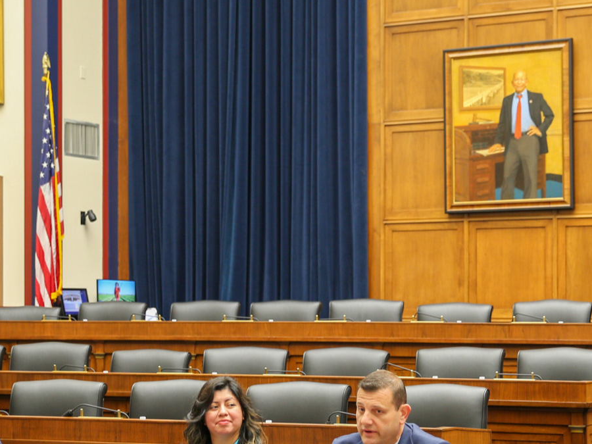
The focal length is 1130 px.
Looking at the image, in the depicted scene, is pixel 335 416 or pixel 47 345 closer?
pixel 335 416

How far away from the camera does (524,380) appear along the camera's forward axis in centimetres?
529

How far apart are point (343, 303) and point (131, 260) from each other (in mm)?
4218

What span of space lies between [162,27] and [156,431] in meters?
7.21

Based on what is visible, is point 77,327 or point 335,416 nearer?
point 335,416

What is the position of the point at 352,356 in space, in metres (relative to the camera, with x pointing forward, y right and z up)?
(5.92, 0.30, -0.71)

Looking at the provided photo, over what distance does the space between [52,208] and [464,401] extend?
5784mm

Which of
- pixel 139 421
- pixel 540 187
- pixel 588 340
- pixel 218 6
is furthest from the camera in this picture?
pixel 218 6

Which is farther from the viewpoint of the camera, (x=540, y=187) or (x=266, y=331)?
(x=540, y=187)

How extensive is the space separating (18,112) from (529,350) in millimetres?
6067

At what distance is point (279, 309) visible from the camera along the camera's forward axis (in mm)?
7544

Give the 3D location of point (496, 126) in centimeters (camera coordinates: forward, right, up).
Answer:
(960, 170, 80)

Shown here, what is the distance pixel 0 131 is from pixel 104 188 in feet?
3.88

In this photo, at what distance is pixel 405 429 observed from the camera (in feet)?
11.7

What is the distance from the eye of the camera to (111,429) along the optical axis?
475 centimetres

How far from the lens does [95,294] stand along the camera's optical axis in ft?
35.4

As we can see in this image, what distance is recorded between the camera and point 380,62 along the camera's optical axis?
1031 centimetres

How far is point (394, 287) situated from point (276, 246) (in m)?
1.27

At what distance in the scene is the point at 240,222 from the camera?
35.4 ft

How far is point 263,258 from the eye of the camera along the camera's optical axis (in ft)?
35.3

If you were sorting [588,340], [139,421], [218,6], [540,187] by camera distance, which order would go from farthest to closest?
[218,6], [540,187], [588,340], [139,421]

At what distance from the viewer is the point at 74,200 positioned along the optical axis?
35.2ft

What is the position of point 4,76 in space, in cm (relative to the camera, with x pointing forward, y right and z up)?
(1045, -264, 130)
